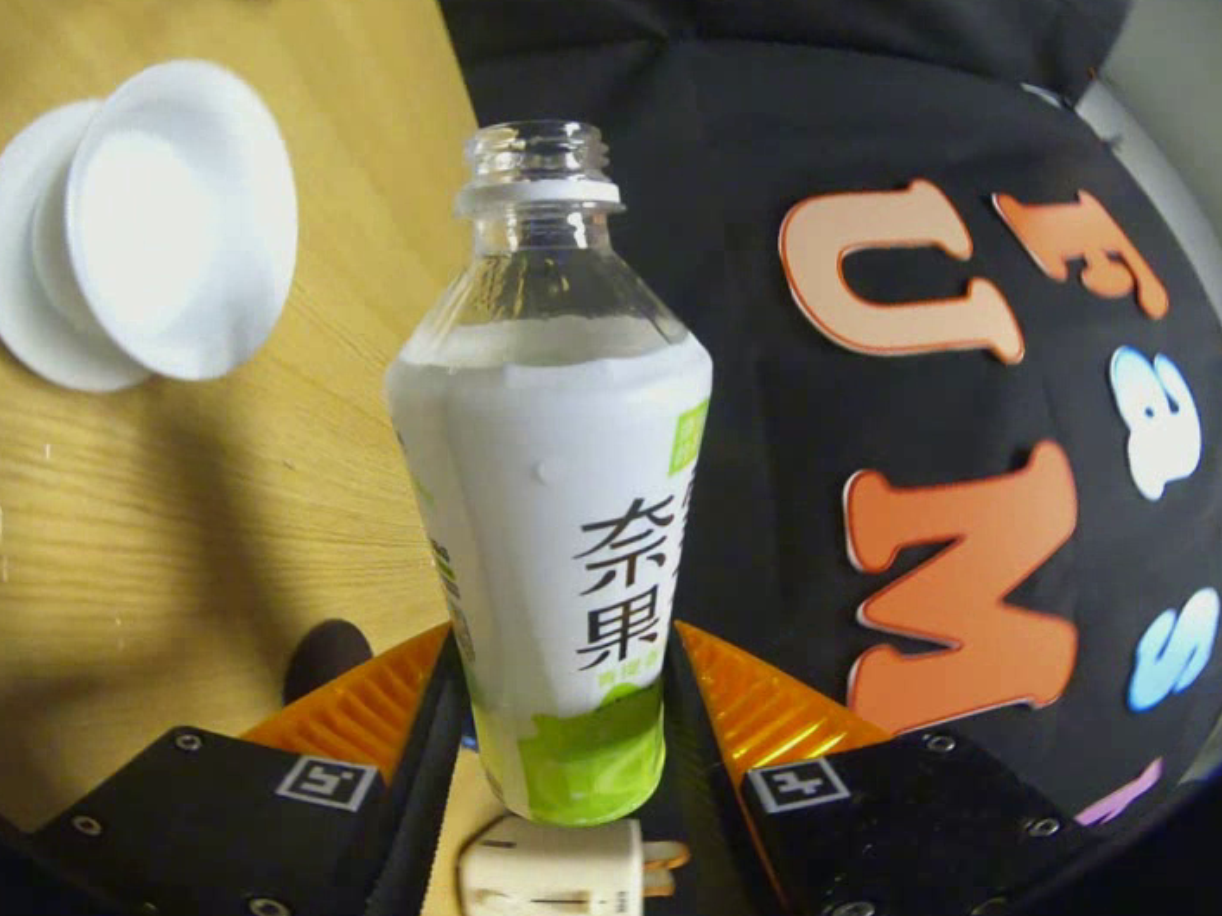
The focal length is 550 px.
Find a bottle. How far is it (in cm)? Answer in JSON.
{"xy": [553, 368], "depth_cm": 7.5}
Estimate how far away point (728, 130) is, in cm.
69.6
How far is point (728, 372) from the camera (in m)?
0.568
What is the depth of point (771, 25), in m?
0.672
